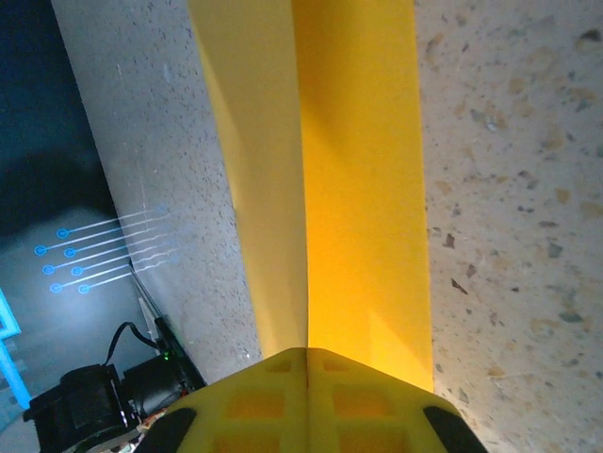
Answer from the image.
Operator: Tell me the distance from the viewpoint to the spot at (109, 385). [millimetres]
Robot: ~398 mm
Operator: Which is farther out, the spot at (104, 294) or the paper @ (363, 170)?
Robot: the spot at (104, 294)
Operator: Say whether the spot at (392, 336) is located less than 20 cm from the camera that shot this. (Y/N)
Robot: Y
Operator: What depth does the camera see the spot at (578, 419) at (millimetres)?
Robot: ~65 mm
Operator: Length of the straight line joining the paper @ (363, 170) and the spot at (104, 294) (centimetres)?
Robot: ~73.5 cm
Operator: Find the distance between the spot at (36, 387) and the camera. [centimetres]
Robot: ~66.8 cm
